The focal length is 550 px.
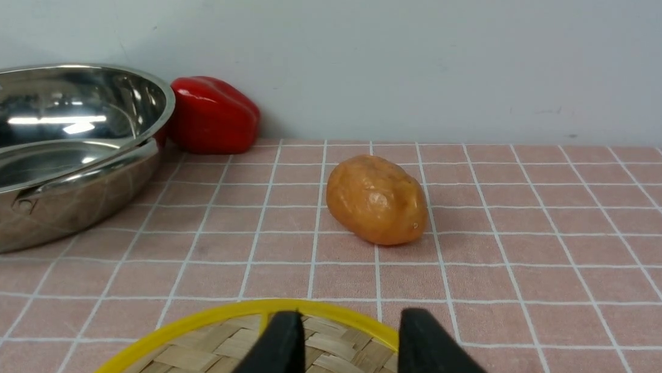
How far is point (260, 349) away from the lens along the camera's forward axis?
0.095 m

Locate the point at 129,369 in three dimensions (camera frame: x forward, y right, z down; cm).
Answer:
(30.7, -11.3, 10.3)

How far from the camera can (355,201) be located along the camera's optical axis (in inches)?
15.86

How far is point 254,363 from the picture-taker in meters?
0.090

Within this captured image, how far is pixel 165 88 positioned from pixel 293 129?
14.7 cm

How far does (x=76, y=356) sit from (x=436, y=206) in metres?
0.288

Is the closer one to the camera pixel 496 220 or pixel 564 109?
pixel 496 220

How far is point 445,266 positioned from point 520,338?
0.078m

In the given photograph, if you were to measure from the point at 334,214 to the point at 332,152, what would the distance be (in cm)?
13.5

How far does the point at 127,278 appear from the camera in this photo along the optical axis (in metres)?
0.388

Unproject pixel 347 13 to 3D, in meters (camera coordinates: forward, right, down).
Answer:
(0.520, 0.016, -0.162)

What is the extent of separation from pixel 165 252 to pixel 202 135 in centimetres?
15.7

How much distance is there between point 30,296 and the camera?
14.66 inches

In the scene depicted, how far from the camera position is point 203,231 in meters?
0.436

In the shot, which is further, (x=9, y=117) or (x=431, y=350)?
(x=9, y=117)

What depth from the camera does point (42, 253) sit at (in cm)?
41.3

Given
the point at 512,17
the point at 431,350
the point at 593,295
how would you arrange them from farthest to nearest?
the point at 512,17 > the point at 593,295 > the point at 431,350

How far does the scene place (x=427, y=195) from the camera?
47.6 cm

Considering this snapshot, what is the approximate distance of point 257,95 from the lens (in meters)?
0.578

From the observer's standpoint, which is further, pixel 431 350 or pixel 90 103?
pixel 90 103

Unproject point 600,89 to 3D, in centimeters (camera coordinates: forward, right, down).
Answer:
(54.0, 26.2, -9.4)

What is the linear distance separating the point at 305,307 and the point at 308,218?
0.111 metres

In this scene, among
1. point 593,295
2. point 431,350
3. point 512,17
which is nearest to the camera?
point 431,350
